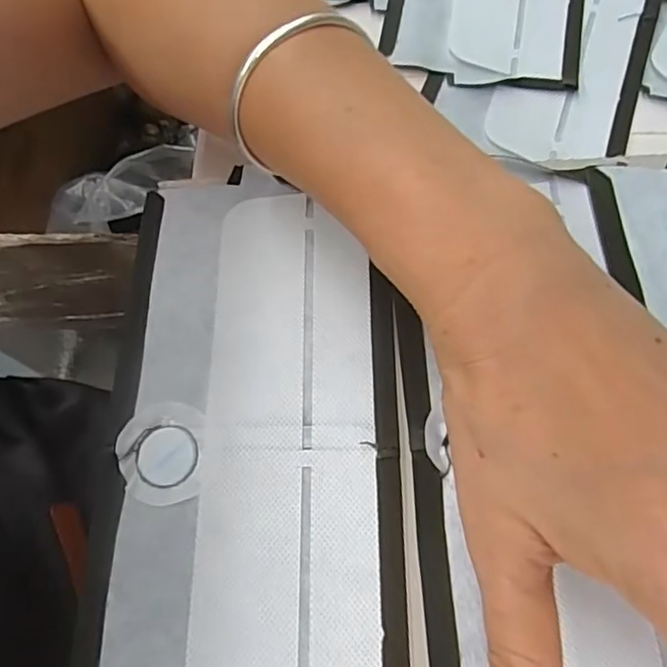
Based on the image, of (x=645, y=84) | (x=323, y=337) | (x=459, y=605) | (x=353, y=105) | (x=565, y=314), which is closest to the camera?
(x=565, y=314)

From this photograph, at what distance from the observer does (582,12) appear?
0.316 metres

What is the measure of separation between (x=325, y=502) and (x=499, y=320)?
98 mm

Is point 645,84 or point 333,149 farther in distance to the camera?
point 645,84

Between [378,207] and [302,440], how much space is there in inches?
3.71

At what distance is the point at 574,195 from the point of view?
0.255 metres

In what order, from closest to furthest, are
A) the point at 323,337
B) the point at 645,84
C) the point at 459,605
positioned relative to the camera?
the point at 459,605 → the point at 323,337 → the point at 645,84

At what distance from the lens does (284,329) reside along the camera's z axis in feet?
0.793

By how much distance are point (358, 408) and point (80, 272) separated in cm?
23.6

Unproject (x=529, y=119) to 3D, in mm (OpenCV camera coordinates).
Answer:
(101, -111, 299)

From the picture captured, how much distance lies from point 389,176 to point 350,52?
0.168 feet

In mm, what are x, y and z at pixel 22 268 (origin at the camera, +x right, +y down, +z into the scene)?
(-196, -42, 378)

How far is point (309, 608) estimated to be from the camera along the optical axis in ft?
0.679

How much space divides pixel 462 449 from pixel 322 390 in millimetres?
75

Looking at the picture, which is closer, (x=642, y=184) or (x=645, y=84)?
(x=642, y=184)

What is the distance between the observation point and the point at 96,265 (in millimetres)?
370

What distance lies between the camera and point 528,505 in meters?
0.162

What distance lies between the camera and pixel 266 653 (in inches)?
7.98

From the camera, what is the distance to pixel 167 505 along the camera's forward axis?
21.9 centimetres

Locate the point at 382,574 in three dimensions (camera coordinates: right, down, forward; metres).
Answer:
(0.017, 0.081, 0.210)

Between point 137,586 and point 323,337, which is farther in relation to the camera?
point 323,337

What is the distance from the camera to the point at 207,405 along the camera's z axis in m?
0.230

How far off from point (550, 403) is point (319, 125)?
0.108 meters
